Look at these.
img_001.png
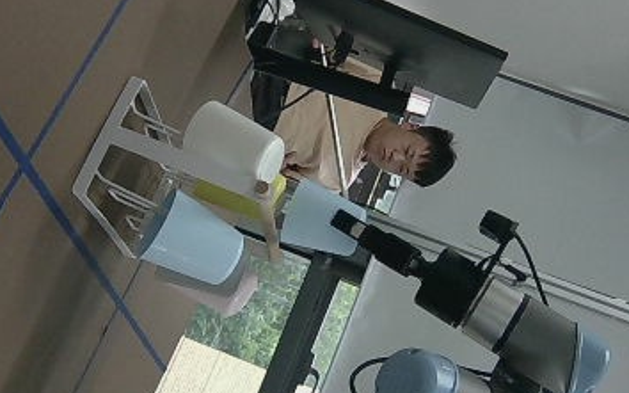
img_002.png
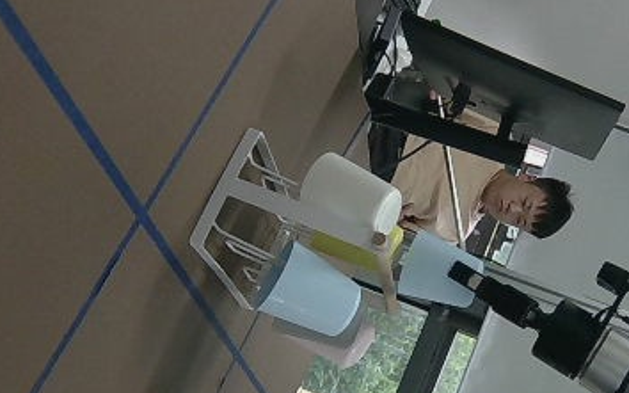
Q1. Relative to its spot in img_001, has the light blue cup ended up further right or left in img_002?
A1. right

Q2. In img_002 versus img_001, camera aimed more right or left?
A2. left

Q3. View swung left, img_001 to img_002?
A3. yes

